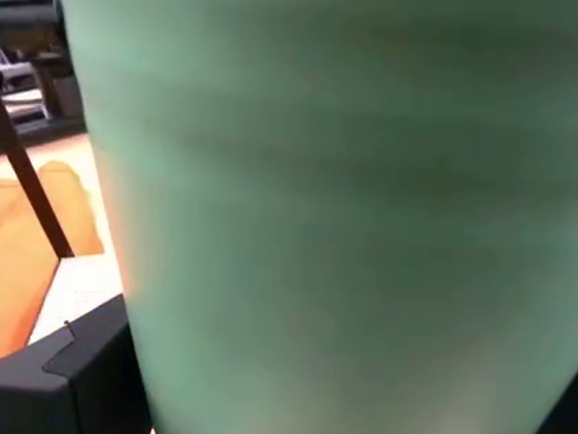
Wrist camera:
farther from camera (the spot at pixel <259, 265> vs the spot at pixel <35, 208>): The spot at pixel <35, 208>
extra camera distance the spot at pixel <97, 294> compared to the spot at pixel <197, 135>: 205 mm
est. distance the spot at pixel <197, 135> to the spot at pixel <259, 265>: 15 mm
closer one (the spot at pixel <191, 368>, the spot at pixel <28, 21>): The spot at pixel <191, 368>
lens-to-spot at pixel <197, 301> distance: 55 mm
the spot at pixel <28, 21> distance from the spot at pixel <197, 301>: 493 mm
